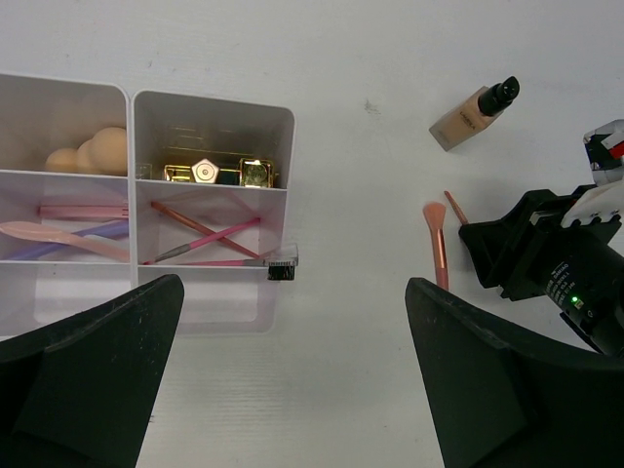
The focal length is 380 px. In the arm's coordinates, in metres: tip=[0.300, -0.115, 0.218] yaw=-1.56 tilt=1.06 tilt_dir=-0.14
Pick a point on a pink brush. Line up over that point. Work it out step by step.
Pink brush: at (187, 248)
Spot straight below the gripper: (244, 292)
Gap right in the image ≈ -0.050 m
Gap up in the image ≈ 0.037 m
Image right, in the arm's axes = (cos(yaw), sin(yaw)) = (cos(-1.56), sin(-1.56)) = (0.011, -1.000)
Image up, in the arm's axes = (-sin(yaw), cos(yaw)) = (1.000, 0.011)
Move = gap right * image right + gap up * image up = -0.050 * (0.011, -1.000) + 0.037 * (1.000, 0.011) = (0.036, 0.050) m
Target = tip + move = (0.300, -0.115) + (0.036, 0.050) = (0.336, -0.065) m
Length of the move = sqrt(0.036^2 + 0.050^2) = 0.062 m
Lined up to begin with (within 0.02 m)? 0.062 >= 0.02, so no
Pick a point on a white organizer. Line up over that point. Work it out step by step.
White organizer: at (49, 116)
Spot straight below the gripper: (244, 292)
Gap right in the image ≈ -0.136 m
Gap up in the image ≈ 0.108 m
Image right, in the arm's axes = (cos(yaw), sin(yaw)) = (cos(-1.56), sin(-1.56)) = (0.011, -1.000)
Image up, in the arm's axes = (-sin(yaw), cos(yaw)) = (1.000, 0.011)
Move = gap right * image right + gap up * image up = -0.136 * (0.011, -1.000) + 0.108 * (1.000, 0.011) = (0.107, 0.137) m
Target = tip + move = (0.300, -0.115) + (0.107, 0.137) = (0.407, 0.022) m
Length of the move = sqrt(0.107^2 + 0.137^2) = 0.174 m
Lined up to begin with (within 0.02 m)? 0.174 >= 0.02, so no
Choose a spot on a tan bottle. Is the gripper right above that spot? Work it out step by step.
Tan bottle: at (478, 112)
Spot straight below the gripper: (244, 292)
Gap right in the image ≈ 0.198 m
Gap up in the image ≈ 0.162 m
Image right, in the arm's axes = (cos(yaw), sin(yaw)) = (cos(-1.56), sin(-1.56)) = (0.011, -1.000)
Image up, in the arm's axes = (-sin(yaw), cos(yaw)) = (1.000, 0.011)
Move = gap right * image right + gap up * image up = 0.198 * (0.011, -1.000) + 0.162 * (1.000, 0.011) = (0.164, -0.196) m
Target = tip + move = (0.300, -0.115) + (0.164, -0.196) = (0.464, -0.311) m
Length of the move = sqrt(0.164^2 + (-0.196)^2) = 0.256 m
Lined up (within 0.02 m)? 0.256 >= 0.02, so no
